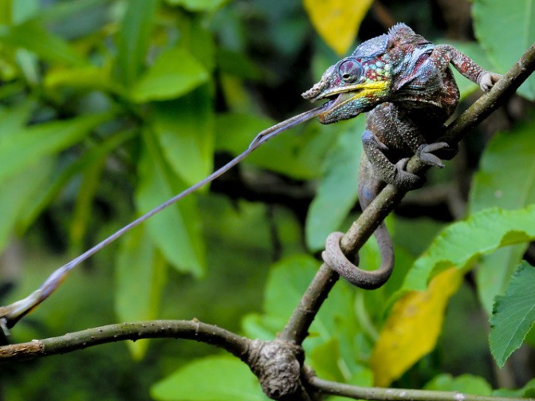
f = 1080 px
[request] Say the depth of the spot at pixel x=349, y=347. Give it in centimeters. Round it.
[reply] 52 centimeters
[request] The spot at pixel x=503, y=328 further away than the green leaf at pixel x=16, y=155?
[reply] no
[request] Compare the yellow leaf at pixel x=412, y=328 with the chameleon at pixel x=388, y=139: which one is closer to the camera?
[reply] the chameleon
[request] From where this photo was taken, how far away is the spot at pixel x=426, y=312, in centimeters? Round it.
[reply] 51 centimeters
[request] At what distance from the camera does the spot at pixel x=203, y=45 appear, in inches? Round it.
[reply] 26 inches
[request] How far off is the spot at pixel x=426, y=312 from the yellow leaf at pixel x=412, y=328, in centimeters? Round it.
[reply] 1 centimeter
